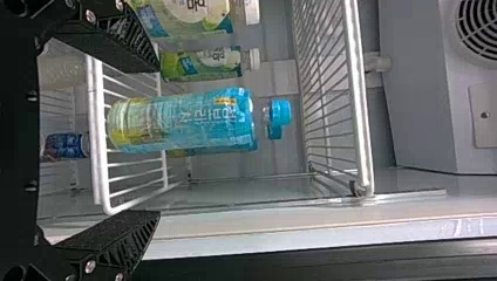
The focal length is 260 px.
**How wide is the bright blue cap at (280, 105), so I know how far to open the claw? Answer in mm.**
23

